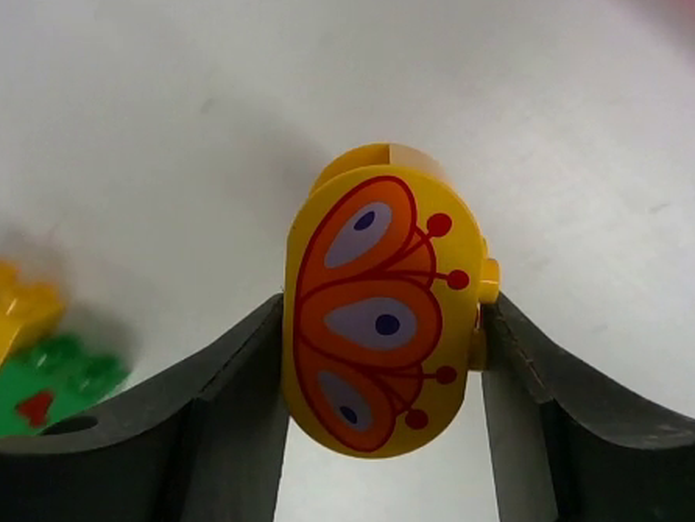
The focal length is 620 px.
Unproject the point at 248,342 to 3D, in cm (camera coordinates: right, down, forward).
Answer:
(-1.7, 1.4, 11.3)

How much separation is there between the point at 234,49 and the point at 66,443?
177 millimetres

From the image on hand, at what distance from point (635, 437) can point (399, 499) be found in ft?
0.65

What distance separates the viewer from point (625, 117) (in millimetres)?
217

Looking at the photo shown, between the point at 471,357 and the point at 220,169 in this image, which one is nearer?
the point at 471,357

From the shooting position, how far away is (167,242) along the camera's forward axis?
0.23m

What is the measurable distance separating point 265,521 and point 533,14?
0.19 meters

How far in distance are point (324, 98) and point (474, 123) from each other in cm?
5.5

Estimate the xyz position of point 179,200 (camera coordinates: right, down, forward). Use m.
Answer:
(-0.060, -0.022, 0.227)

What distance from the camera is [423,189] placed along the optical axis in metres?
0.11

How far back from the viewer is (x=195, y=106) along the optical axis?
8.73 inches

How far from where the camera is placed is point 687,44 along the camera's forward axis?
21.2 centimetres

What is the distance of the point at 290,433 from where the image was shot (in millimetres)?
241

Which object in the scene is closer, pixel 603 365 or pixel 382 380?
pixel 382 380

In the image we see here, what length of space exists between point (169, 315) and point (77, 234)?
0.04m

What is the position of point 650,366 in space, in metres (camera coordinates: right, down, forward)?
(0.119, 0.042, 0.232)

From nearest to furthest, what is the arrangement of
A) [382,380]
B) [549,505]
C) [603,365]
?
[549,505], [382,380], [603,365]

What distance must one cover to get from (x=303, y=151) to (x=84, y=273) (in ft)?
0.30

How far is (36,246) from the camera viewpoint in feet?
0.76

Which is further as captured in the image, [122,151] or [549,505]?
[122,151]

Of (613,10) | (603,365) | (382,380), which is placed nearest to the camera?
(382,380)

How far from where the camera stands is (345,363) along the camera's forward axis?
122 mm

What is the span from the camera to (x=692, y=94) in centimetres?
21.5
